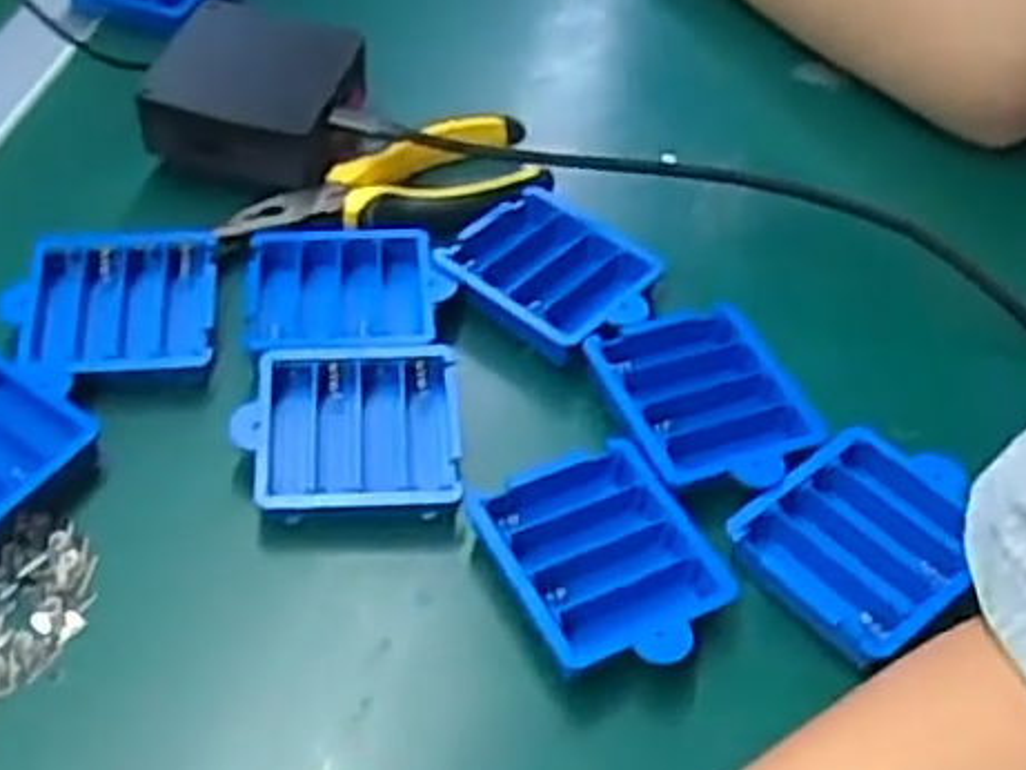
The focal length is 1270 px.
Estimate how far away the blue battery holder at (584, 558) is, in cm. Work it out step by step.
Opposite edges: (549, 464), (673, 664)
Actual span across the view: about 7.7 cm
Apparent span = sqrt((673 - 549)^2 + (664 - 464)^2) = 235 px
Distance = focal length * actual span / apparent span = 1270 * 7.7 / 235 = 41.6 cm
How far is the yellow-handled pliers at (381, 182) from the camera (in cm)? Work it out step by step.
Opposite edges: (215, 232), (547, 165)
Actual span across the view: about 14.1 cm
Apparent span = sqrt((547 - 215)^2 + (232 - 165)^2) = 339 px
Distance = focal length * actual span / apparent span = 1270 * 14.1 / 339 = 52.8 cm
